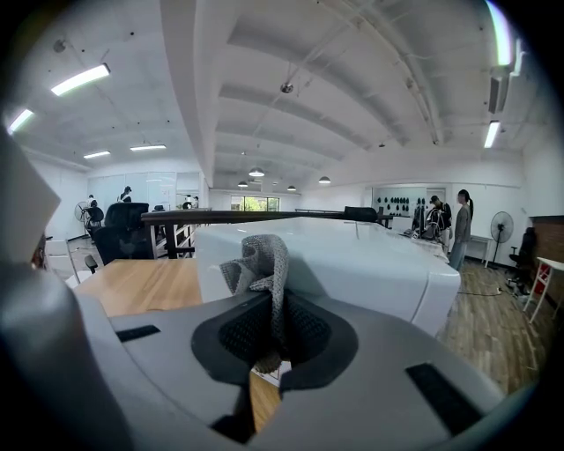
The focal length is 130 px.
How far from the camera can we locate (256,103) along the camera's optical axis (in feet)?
8.601

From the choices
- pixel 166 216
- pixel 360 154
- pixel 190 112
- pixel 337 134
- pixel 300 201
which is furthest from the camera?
pixel 300 201

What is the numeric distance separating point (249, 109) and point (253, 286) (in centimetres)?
418.0

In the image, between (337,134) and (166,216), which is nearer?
(166,216)

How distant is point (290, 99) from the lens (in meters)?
2.547

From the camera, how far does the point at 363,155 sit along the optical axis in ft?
14.502

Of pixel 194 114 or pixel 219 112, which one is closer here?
pixel 194 114

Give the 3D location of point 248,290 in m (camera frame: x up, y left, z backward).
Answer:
(-0.056, 0.029, -0.104)

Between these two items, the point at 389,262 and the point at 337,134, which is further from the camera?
the point at 337,134

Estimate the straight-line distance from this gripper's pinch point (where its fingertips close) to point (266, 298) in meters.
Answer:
0.016

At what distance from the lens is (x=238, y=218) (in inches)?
34.91

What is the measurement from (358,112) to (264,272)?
4263mm

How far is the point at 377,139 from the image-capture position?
3.438m

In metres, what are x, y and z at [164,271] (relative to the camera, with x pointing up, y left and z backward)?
(-0.226, 0.553, -0.487)

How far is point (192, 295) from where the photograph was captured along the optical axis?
375 mm

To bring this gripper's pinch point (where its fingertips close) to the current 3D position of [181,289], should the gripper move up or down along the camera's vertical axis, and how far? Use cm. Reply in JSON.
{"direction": "down", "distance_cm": 19.0}

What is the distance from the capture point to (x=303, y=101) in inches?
101.18

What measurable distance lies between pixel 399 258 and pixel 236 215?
0.893 metres

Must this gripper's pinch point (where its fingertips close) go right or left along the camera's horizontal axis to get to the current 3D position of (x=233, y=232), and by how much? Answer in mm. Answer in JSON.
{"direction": "left", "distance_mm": 54}

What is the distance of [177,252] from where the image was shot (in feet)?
2.396

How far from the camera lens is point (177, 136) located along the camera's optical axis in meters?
3.205

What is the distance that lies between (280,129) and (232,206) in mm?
3808

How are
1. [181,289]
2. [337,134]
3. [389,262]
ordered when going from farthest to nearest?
[337,134], [181,289], [389,262]

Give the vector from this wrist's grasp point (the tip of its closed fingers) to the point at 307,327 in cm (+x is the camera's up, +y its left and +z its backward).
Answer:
(-1.4, -2.3, 3.3)

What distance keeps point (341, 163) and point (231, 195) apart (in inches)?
203.03

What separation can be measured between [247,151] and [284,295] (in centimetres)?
556.9

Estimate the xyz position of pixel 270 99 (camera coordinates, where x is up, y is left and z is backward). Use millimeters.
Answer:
(3027, 266, -2553)
